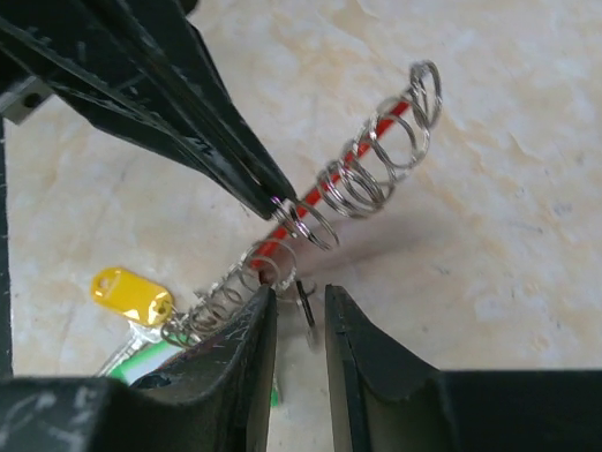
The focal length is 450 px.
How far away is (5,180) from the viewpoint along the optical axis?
29.5cm

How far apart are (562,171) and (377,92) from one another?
0.398ft

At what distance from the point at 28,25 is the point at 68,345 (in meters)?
0.183

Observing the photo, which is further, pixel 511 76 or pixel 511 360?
pixel 511 76

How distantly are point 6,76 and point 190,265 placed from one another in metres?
0.127

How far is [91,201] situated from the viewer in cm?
26.9

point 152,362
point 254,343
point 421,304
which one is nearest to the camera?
point 254,343

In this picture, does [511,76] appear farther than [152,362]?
Yes

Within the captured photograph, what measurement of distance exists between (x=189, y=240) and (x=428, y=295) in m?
0.134

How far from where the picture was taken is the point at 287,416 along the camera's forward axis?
21.6 cm

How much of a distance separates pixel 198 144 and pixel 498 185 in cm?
19.9

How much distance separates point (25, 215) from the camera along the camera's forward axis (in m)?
0.268

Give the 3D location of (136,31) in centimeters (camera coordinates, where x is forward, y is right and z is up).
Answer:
(11.0, -3.9, 4.7)

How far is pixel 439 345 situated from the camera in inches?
8.87

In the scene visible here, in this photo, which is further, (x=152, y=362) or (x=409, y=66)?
(x=409, y=66)

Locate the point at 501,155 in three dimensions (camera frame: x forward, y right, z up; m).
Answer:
(0.268, 0.120, 0.043)

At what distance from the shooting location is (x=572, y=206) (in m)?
0.252

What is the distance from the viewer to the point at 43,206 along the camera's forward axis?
0.269 m

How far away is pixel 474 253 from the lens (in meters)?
0.244

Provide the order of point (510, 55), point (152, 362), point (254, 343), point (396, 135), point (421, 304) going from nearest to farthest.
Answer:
point (254, 343) → point (152, 362) → point (421, 304) → point (396, 135) → point (510, 55)

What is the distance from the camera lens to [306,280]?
0.243m

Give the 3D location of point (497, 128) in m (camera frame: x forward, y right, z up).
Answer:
(0.275, 0.122, 0.060)

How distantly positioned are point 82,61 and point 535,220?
235mm
